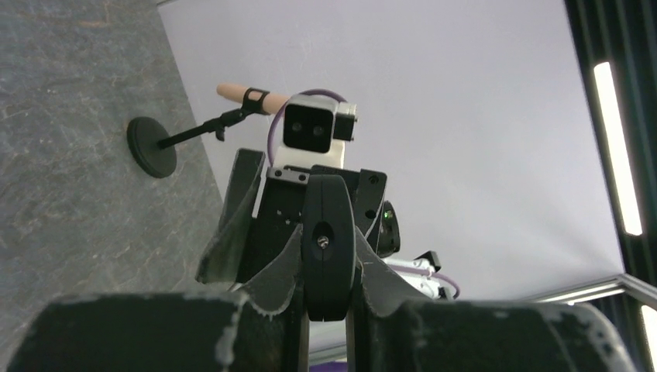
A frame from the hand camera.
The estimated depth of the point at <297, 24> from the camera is 82.7 cm.
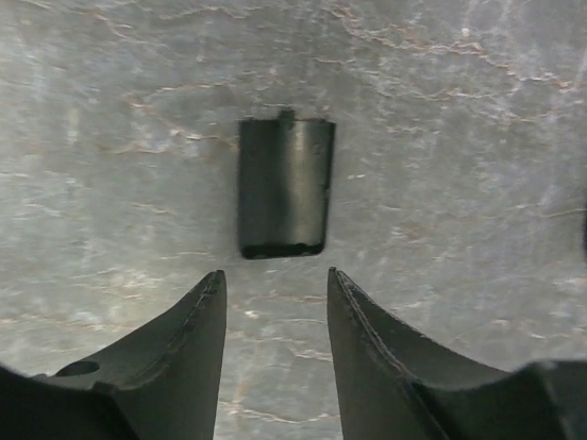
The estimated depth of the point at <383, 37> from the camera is 18.4 cm.
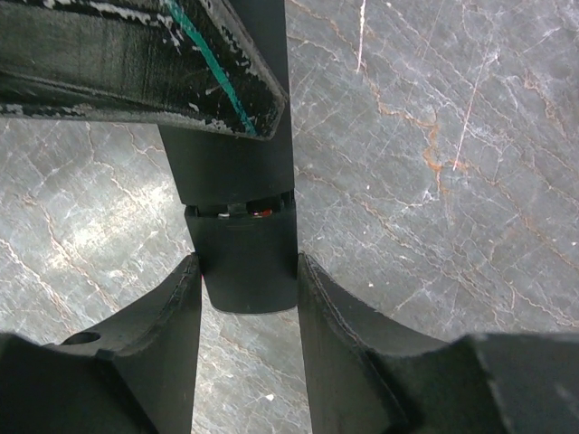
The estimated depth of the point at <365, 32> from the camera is 26.2 cm.
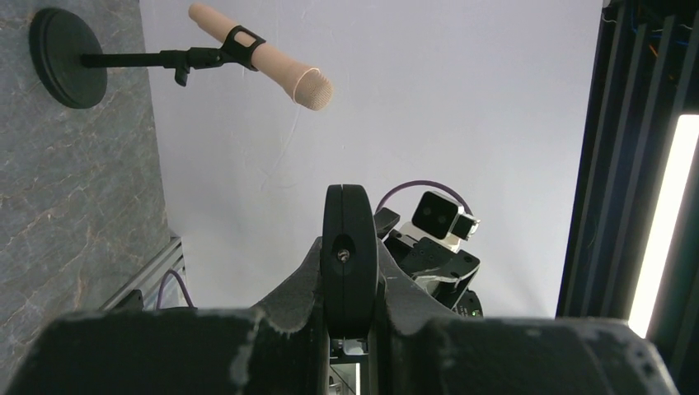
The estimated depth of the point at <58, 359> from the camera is 3.2 cm.
